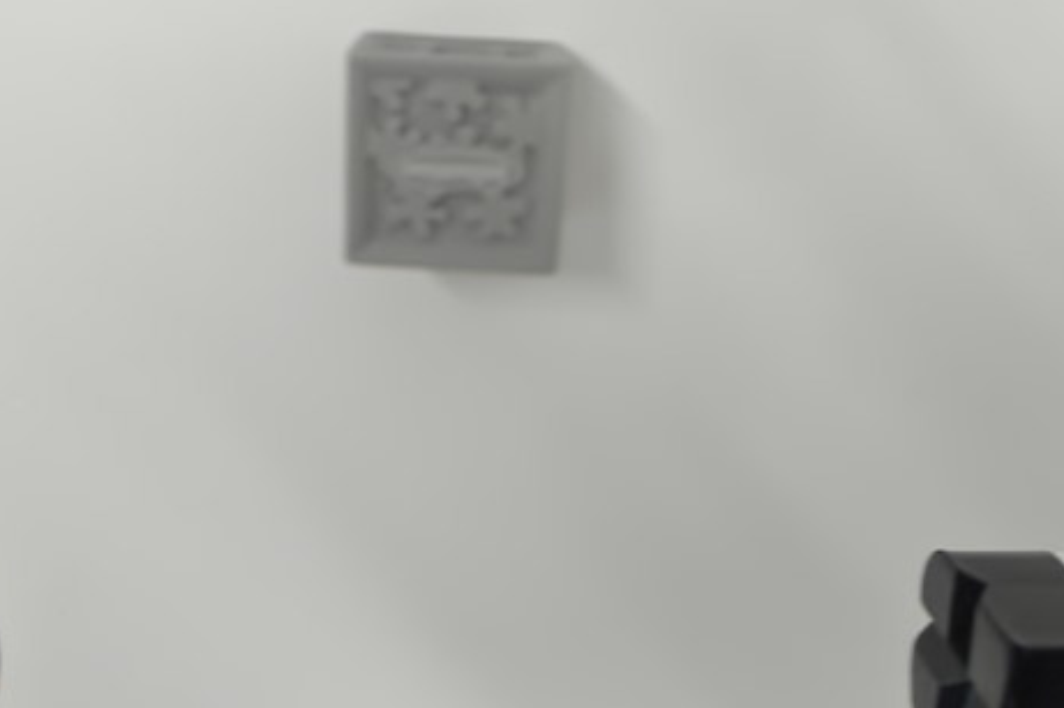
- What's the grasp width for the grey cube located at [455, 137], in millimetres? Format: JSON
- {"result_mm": 52}
